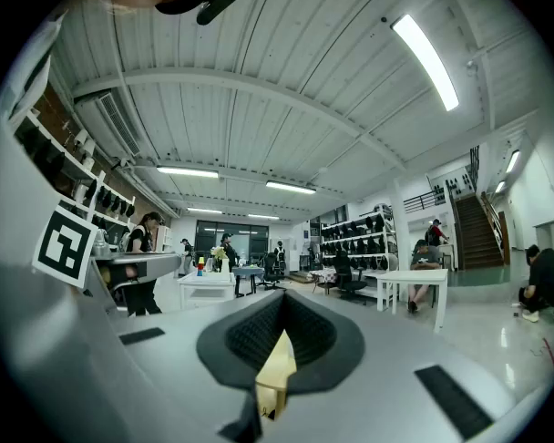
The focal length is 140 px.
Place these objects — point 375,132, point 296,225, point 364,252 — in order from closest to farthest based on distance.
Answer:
point 375,132 < point 364,252 < point 296,225

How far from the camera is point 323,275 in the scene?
2.74m

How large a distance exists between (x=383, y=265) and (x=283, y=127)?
3.01 metres

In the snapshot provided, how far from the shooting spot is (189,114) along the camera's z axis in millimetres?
1525

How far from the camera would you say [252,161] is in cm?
273.3

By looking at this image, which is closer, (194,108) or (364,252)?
(194,108)

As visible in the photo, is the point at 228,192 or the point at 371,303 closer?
the point at 371,303

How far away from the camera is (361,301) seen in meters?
2.35

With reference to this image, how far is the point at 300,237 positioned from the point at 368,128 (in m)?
4.68

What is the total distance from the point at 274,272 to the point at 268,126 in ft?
12.21

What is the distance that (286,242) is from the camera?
5538 millimetres

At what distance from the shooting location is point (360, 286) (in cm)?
224.9

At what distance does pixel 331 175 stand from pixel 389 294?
115.92 inches

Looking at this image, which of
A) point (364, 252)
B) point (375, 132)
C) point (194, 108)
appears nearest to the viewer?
point (194, 108)

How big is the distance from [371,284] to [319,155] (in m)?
3.31

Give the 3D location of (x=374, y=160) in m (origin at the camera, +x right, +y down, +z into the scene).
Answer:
(2.051, -1.303, 2.393)

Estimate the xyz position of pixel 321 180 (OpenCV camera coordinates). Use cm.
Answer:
(115.3, -106.9, 341.4)

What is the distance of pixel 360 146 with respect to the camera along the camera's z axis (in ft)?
6.80

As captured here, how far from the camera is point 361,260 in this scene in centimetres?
265.9

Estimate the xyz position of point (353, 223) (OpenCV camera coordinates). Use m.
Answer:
(1.827, 0.055, 3.027)

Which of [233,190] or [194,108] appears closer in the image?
[194,108]

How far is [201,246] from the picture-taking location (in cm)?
483.5

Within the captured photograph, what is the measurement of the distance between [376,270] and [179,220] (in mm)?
6727
